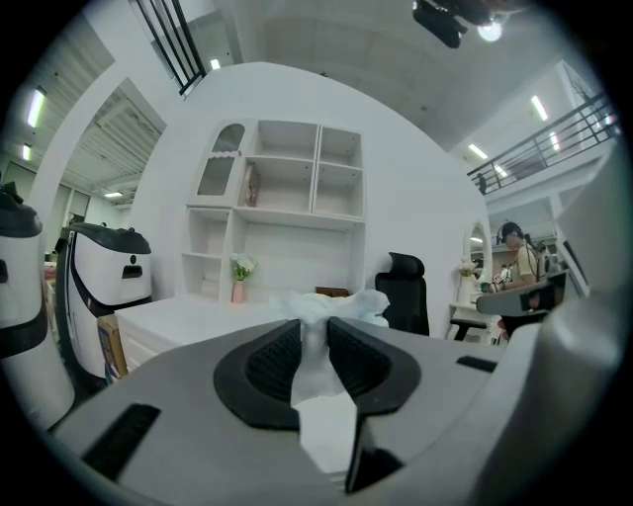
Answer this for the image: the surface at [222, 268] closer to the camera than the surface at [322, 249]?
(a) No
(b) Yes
b
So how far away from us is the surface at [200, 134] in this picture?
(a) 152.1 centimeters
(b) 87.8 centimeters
b
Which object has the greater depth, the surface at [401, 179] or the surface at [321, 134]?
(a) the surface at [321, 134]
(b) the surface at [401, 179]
b
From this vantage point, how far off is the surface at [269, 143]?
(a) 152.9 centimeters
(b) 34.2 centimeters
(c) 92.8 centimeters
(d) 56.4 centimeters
c
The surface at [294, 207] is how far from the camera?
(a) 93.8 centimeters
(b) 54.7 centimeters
a
